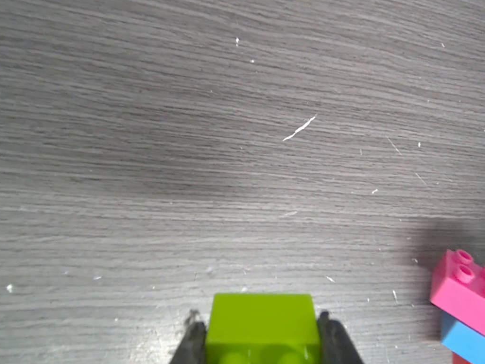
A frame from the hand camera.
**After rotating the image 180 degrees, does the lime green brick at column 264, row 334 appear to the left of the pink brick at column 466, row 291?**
No.

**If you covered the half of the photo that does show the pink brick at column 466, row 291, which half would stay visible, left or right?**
Left.

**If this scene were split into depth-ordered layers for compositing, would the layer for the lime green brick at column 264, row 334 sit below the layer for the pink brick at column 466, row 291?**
No.

